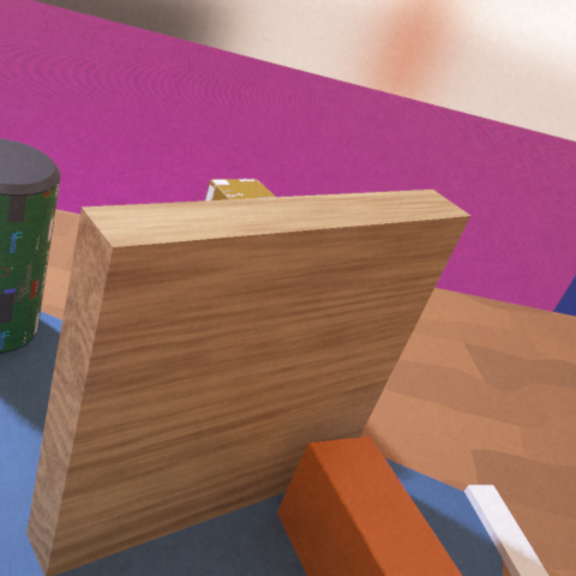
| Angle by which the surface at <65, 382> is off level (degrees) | 90 deg |
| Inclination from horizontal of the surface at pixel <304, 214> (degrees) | 0 deg |
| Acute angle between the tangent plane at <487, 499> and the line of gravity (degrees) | 90 deg |
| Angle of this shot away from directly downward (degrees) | 60 deg |
